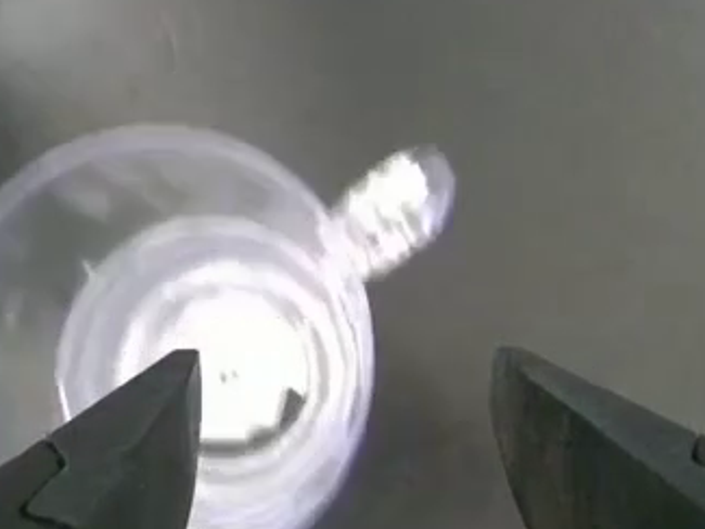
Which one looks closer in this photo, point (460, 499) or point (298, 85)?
point (460, 499)

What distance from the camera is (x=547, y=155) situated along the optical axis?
211mm

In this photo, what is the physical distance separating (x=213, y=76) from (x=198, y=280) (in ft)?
0.217

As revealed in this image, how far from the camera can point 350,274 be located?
0.668 feet

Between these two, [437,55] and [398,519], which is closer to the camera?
[398,519]

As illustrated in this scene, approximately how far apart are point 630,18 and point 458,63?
0.053 meters

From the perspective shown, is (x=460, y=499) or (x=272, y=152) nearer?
(x=460, y=499)

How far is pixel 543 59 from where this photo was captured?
0.714ft

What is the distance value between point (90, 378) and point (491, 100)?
0.145m

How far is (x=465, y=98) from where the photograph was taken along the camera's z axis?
0.216 m

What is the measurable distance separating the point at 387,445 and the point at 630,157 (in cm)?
10.8

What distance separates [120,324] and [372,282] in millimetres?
75

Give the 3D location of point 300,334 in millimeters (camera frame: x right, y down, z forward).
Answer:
(-15, 20, 199)

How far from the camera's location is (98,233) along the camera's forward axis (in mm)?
208

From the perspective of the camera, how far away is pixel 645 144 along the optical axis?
0.691 ft

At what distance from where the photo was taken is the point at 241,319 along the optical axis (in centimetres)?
20.0

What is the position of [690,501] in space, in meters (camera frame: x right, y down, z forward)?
(0.030, 0.021, 0.066)

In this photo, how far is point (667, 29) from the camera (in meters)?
0.219

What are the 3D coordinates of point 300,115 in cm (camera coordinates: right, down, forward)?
(-1.7, -4.6, 21.6)

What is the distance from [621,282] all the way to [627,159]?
3.7 cm

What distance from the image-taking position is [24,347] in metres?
0.201
